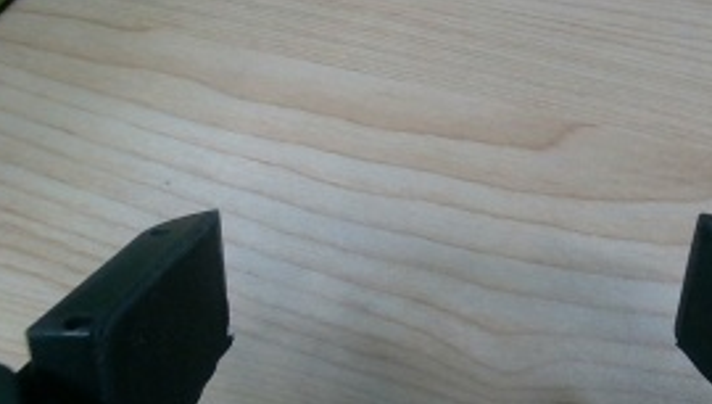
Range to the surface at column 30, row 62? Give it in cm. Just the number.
17.8
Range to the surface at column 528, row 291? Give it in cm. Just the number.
12.8
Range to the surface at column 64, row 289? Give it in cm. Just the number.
13.5
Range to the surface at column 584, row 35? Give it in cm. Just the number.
17.5
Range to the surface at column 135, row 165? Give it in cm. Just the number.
15.4
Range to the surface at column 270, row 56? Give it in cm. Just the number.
17.5
